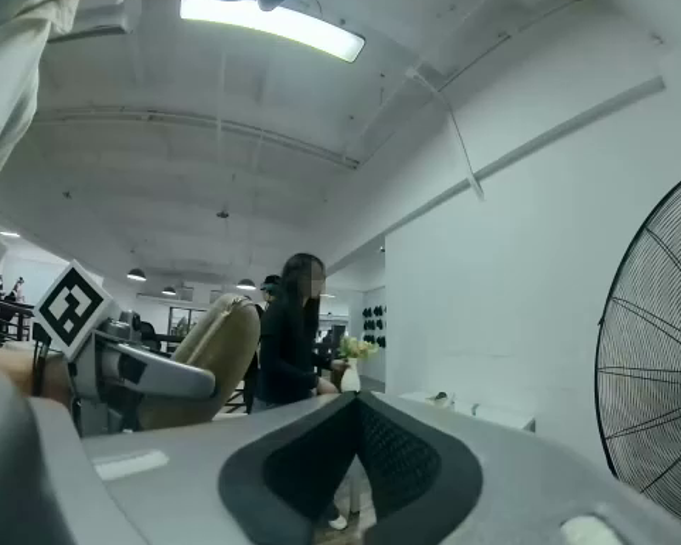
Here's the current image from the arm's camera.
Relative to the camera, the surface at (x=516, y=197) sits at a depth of 3 feet.
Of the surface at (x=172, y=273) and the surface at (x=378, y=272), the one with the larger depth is the surface at (x=172, y=273).
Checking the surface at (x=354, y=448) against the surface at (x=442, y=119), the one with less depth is the surface at (x=354, y=448).
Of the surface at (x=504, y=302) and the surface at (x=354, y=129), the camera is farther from the surface at (x=354, y=129).
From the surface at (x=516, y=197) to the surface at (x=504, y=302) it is 2 feet.
